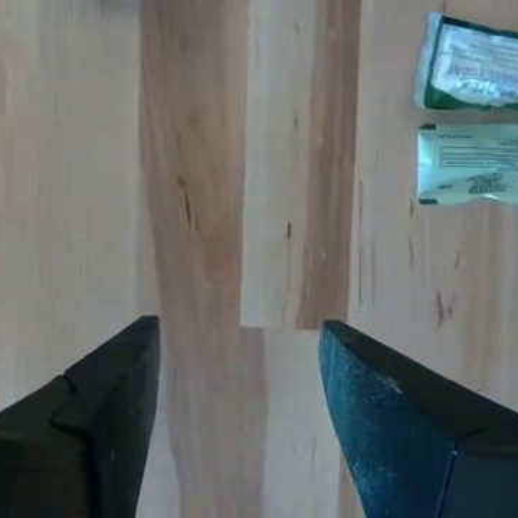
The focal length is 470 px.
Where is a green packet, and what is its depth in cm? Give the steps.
Location: (491, 69)
Endpoints: (484, 108), (499, 30)
Size in pixels = √((499 − 484)² + (108 − 30)²) = 79 px
True size ≈ 3.2 cm
Distance = focal length × true size ÷ size in pixels = 470 × 3.2 ÷ 79 = 19.0 cm
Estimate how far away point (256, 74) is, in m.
0.189
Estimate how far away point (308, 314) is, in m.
0.194
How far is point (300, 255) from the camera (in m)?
0.193
